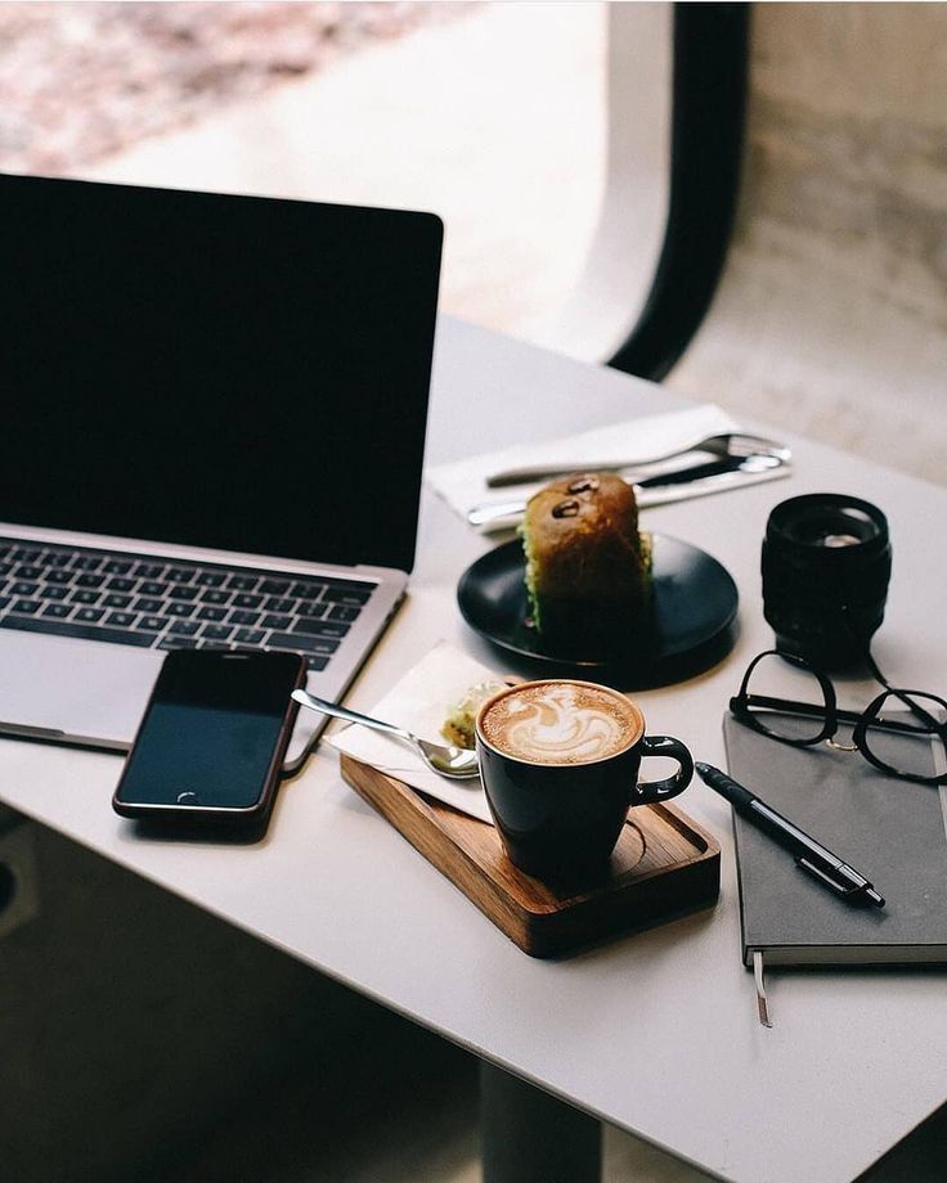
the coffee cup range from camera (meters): 1.00
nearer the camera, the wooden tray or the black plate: wooden tray
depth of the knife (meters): 1.35
